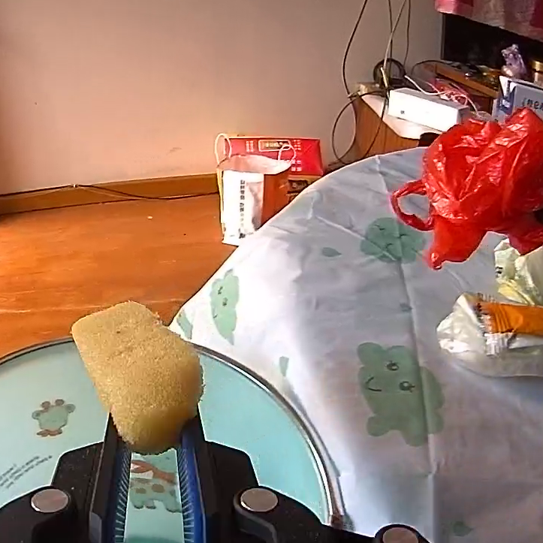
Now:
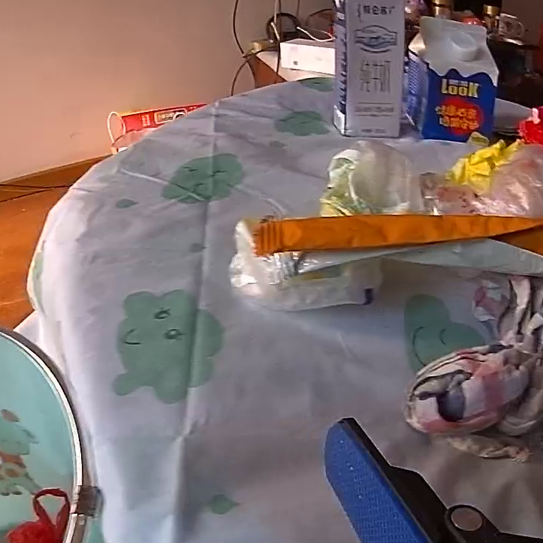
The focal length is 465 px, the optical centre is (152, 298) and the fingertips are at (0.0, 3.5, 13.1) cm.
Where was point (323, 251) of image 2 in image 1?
[534, 335]
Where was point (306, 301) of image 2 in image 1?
[507, 370]
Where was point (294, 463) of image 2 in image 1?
[504, 499]
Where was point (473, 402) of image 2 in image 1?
out of view
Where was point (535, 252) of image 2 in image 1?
out of view
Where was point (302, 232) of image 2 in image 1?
[523, 318]
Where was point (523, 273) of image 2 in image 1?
out of view
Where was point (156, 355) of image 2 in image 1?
[397, 403]
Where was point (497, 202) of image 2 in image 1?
out of view
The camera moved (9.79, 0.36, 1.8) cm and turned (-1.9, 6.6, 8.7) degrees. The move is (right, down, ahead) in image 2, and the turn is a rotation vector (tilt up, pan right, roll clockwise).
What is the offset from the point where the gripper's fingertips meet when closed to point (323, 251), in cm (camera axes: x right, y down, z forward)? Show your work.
Match in image 1: (534, 335)
Lens distortion: too large to triangulate
Depth ≈ 16.9 cm
Right of the camera ≈ 6.5 cm
Down from the camera ≈ -1.8 cm
From the fingertips = (right, down, depth) - fingertips = (6.5, -1.8, 16.9) - (0.0, 3.5, 13.1) = (6.5, -5.3, 3.8) cm
Between the fingers? no
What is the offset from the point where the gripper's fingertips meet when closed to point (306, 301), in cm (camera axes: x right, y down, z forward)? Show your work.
Match in image 1: (507, 370)
Lens distortion: too large to triangulate
Depth ≈ 19.2 cm
Right of the camera ≈ 6.6 cm
Down from the camera ≈ 0.1 cm
From the fingertips = (right, down, depth) - fingertips = (6.6, 0.1, 19.2) - (0.0, 3.5, 13.1) = (6.6, -3.4, 6.1) cm
Between the fingers? no
